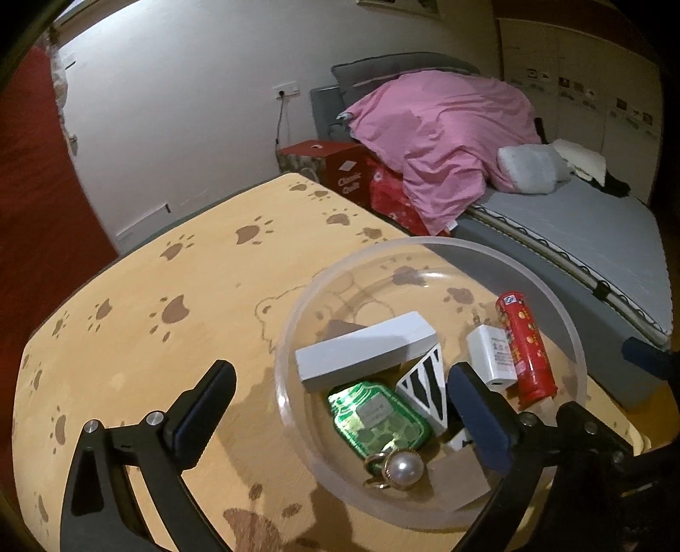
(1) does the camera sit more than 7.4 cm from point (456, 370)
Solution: yes
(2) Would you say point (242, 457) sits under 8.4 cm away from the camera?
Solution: no
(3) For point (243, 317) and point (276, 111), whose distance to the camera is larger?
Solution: point (276, 111)
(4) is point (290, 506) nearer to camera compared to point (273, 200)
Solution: yes
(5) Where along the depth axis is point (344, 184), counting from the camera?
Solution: 129.5 cm
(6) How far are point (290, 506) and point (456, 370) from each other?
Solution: 13.1 cm
